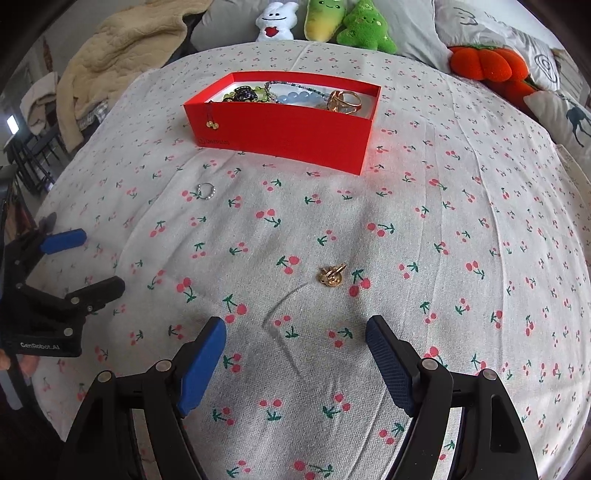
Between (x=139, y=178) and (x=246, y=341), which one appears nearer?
(x=246, y=341)

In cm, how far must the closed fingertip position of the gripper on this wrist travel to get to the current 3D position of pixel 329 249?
4.9

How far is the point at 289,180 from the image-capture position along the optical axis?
0.172m

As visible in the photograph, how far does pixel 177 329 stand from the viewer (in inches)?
4.55

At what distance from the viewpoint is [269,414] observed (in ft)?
0.298

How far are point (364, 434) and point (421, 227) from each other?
0.451 ft

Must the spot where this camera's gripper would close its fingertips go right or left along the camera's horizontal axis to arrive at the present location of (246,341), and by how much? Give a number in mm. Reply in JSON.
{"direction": "left", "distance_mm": 27}

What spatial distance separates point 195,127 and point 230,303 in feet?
0.607

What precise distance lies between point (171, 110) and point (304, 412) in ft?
1.386

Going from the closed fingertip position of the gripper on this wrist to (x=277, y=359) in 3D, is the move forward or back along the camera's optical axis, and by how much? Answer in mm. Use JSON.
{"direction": "back", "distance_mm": 23}

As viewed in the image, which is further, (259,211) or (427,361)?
(259,211)

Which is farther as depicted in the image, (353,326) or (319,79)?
(319,79)

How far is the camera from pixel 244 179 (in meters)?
0.176

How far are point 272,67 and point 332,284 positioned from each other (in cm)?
42.1

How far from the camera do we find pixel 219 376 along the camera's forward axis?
10.1cm

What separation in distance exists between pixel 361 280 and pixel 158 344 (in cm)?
12.8

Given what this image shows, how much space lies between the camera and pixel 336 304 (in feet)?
0.409

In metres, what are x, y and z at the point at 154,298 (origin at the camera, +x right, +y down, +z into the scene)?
(-0.093, 0.026, 0.127)

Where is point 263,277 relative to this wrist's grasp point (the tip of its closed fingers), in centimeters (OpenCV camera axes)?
(-2.1, -2.6, 0.5)

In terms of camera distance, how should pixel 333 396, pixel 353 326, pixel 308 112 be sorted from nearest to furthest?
pixel 333 396 → pixel 353 326 → pixel 308 112

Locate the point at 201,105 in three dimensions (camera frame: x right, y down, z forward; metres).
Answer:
(-0.088, -0.142, 0.162)

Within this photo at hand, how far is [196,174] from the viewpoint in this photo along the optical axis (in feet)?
0.609

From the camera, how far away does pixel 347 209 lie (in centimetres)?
15.8

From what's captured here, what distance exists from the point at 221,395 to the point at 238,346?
2.8 centimetres

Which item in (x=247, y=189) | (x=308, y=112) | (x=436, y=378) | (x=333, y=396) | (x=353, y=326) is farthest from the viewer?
(x=247, y=189)

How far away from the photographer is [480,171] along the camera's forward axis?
0.181 m

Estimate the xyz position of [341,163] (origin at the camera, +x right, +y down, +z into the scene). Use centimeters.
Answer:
(3.7, -8.1, 17.7)
